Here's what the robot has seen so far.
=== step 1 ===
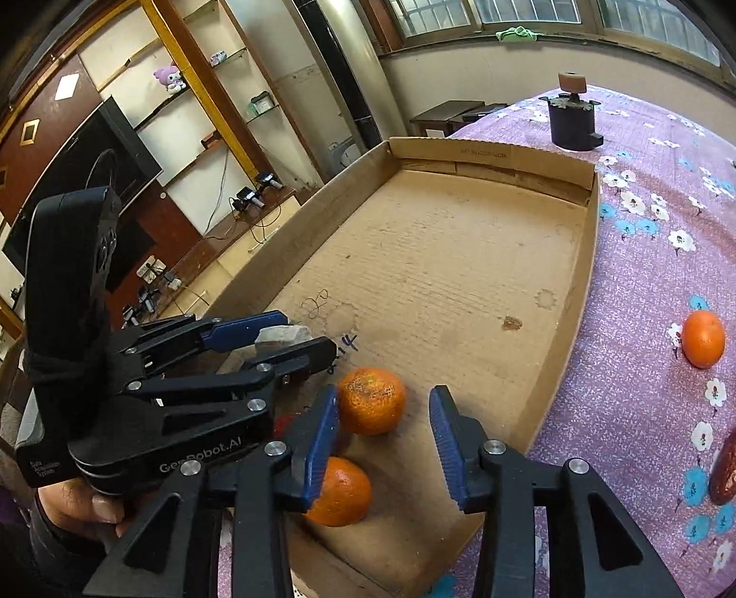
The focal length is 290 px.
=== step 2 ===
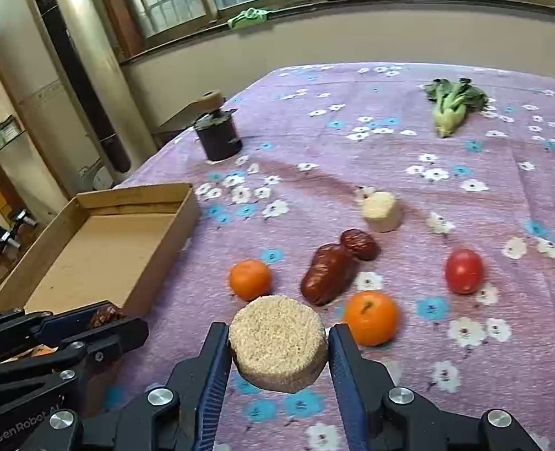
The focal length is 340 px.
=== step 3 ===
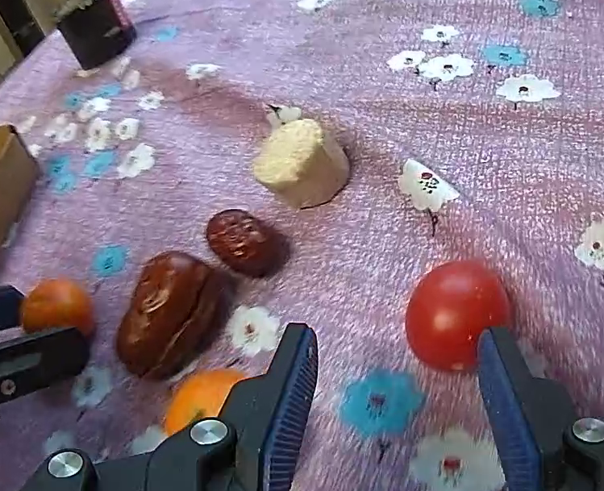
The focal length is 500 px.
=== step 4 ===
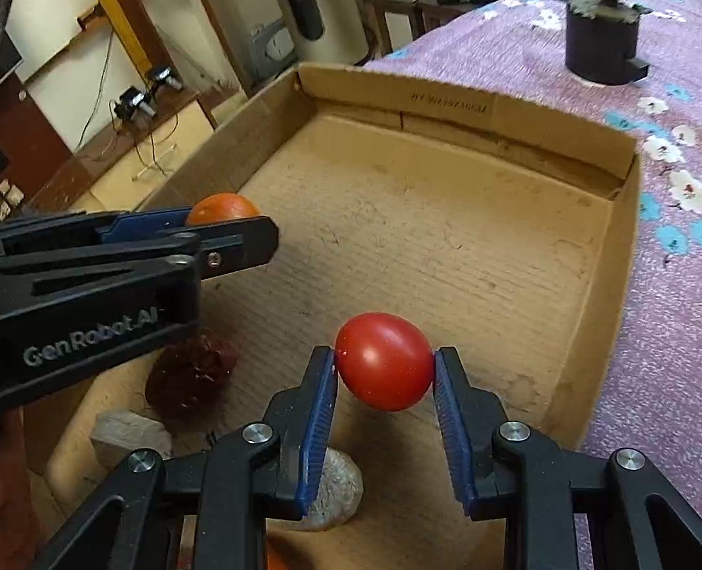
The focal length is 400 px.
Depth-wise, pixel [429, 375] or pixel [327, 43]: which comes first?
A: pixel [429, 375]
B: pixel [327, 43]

A: pixel [429, 375]

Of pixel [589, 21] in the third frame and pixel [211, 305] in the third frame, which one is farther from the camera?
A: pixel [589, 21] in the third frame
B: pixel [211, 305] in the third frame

A: pixel [589, 21] in the third frame

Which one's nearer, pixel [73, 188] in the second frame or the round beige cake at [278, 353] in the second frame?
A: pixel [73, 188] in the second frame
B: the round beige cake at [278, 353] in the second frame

B: the round beige cake at [278, 353] in the second frame

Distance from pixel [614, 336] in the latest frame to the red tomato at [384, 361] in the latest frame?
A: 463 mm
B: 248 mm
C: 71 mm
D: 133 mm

C: 71 mm

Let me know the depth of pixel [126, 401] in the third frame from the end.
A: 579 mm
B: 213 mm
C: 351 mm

B: 213 mm

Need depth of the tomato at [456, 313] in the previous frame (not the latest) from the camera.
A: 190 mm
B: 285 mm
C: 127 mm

C: 127 mm

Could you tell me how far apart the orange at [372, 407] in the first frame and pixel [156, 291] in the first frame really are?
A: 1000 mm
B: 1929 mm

B: 1929 mm

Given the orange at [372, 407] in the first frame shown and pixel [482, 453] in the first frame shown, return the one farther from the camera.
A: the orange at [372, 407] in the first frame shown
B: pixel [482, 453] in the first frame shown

A: the orange at [372, 407] in the first frame shown

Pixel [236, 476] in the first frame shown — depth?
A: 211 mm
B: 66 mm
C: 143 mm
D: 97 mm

B: 66 mm

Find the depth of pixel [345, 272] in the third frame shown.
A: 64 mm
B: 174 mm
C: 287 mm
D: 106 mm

B: 174 mm

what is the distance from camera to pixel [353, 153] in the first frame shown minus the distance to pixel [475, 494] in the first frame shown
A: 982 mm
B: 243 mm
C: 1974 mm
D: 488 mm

C: 1974 mm

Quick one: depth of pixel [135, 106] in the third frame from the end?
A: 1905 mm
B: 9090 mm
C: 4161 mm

A: 1905 mm

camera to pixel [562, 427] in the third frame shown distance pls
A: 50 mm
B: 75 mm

B: 75 mm

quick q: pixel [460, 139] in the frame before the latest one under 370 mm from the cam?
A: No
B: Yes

B: Yes

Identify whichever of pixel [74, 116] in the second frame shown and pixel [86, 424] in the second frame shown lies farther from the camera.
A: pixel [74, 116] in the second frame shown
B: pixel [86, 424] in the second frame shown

A: pixel [74, 116] in the second frame shown

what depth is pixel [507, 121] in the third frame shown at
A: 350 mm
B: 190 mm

B: 190 mm

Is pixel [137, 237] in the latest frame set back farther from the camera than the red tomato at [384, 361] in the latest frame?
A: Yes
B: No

A: Yes

